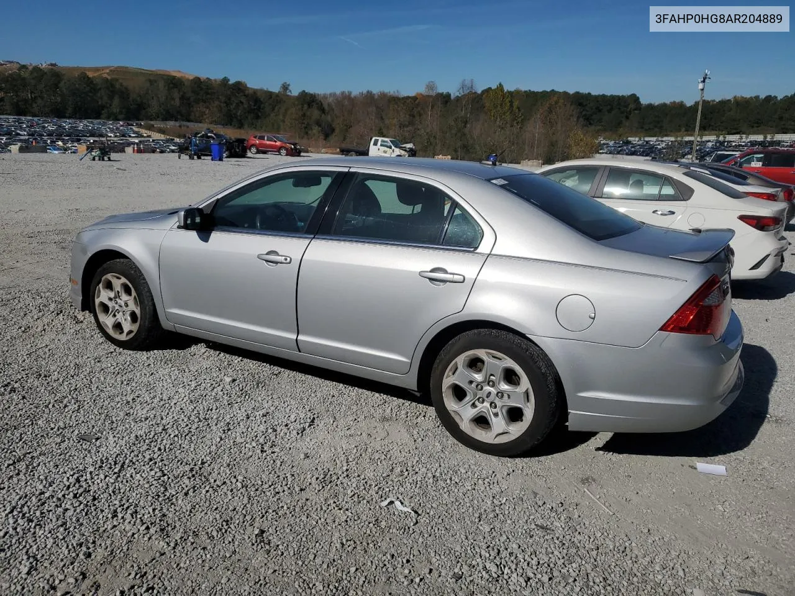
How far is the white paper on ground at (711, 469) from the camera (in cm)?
353.9
